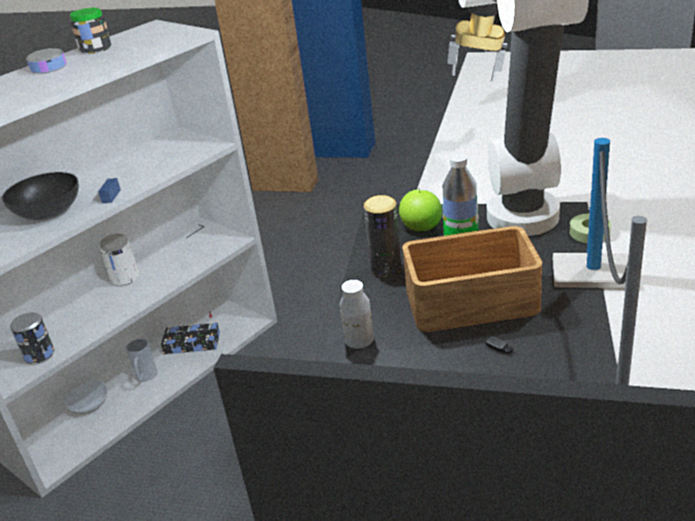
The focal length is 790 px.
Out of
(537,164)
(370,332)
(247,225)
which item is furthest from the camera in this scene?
(247,225)

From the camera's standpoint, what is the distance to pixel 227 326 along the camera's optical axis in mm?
2529

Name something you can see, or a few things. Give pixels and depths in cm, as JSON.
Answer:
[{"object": "plug", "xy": [499, 345], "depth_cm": 115.7}, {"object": "bottle", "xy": [459, 197], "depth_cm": 133.3}, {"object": "bin", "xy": [473, 290], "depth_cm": 118.5}]

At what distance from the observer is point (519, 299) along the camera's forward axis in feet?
3.942

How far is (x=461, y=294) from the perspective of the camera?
46.68 inches

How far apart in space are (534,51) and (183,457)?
1.425m

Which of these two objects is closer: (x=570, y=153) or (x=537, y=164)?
(x=537, y=164)

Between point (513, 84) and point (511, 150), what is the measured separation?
133 mm

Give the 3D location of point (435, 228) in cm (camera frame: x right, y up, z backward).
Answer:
(16.5, 5.9, -147.0)

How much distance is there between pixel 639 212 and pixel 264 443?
3.109 feet

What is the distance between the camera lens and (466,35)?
1.612 m

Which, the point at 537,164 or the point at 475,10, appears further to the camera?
the point at 475,10

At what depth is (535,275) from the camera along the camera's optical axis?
118.1 cm

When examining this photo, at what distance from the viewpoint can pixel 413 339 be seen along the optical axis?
1.207 metres

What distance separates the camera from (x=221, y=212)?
7.919 feet

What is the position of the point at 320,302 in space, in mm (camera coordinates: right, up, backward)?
(-90, -138, -2609)

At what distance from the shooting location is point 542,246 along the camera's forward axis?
1.380 metres

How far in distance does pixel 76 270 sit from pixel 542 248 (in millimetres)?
1383
